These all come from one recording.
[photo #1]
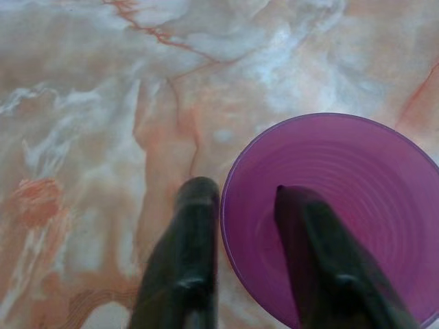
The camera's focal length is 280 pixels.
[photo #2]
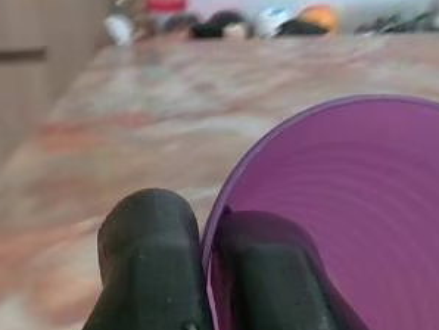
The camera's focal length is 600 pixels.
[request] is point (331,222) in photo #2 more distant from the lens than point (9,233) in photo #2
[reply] No
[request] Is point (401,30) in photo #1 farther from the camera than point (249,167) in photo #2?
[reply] Yes
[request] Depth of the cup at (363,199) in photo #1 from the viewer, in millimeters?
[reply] Around 113 millimetres
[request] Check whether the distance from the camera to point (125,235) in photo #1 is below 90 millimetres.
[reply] No
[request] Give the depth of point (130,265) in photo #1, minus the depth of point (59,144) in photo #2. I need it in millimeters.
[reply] -385 millimetres
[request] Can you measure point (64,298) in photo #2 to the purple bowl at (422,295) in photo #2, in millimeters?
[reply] Around 250 millimetres
